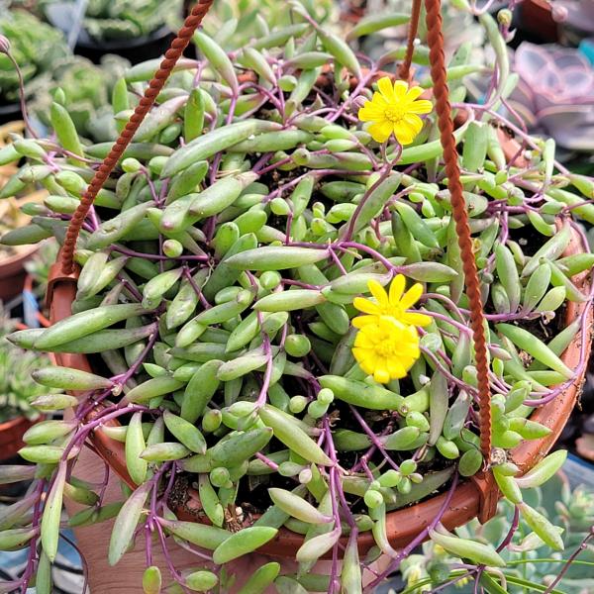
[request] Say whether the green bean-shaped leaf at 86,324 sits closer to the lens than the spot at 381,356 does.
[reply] No.
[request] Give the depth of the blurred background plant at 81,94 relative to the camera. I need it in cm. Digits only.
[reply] 58.5
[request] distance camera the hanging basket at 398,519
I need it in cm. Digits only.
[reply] 33.2
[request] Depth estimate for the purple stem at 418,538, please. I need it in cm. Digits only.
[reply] 32.7
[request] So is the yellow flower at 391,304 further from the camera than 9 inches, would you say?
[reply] Yes.
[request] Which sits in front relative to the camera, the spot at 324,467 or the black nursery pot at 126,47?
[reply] spot at 324,467
